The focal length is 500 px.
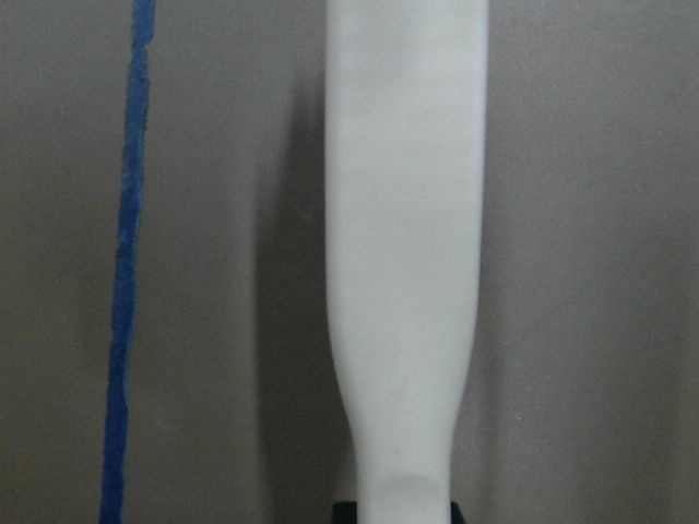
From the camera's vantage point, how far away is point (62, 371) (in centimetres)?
21.8

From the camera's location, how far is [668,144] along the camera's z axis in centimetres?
22.0

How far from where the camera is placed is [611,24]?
220mm

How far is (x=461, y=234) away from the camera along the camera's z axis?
0.381 feet

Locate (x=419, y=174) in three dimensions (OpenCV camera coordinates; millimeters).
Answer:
(15, -19, 113)

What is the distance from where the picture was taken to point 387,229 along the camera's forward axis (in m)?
0.114

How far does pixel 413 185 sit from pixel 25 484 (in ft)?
0.717

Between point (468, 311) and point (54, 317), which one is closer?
point (468, 311)

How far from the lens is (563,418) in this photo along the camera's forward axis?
0.719 feet

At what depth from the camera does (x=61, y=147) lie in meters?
0.219

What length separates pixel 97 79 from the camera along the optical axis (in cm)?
21.9

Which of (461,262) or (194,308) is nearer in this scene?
(461,262)

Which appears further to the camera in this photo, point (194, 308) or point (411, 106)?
point (194, 308)

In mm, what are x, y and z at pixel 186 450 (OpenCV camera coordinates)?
(-71, 82, 219)

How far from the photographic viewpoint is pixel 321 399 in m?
0.219

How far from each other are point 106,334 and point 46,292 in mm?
32

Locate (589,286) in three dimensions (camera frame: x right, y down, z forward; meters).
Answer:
(0.104, 0.011, 0.220)

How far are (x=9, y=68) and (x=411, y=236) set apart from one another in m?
0.207

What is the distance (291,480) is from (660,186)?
0.206 m

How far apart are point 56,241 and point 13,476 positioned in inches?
4.07

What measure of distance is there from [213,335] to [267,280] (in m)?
0.034
